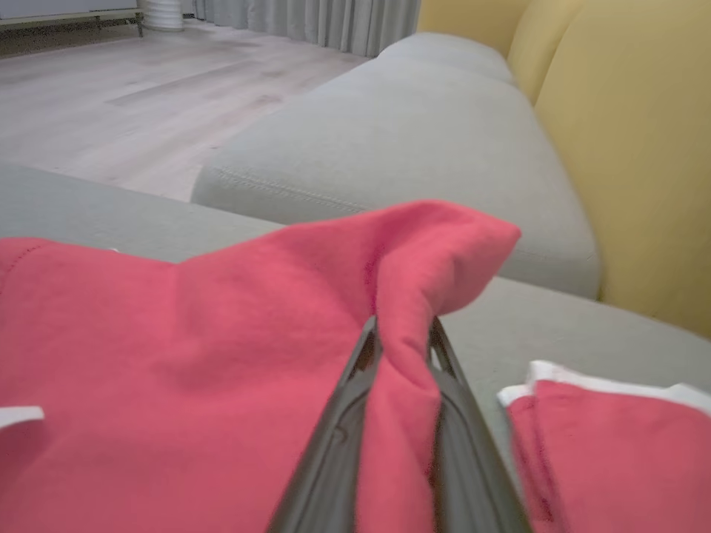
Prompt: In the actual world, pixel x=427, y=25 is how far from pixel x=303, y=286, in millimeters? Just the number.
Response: 2646

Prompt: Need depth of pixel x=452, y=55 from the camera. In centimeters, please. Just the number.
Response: 149.8

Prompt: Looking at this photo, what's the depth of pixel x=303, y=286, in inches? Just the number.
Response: 4.5

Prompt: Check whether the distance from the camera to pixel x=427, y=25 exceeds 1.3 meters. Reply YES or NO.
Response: YES

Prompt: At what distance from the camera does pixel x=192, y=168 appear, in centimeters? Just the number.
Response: 119.9

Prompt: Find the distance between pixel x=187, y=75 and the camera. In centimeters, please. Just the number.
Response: 199.9

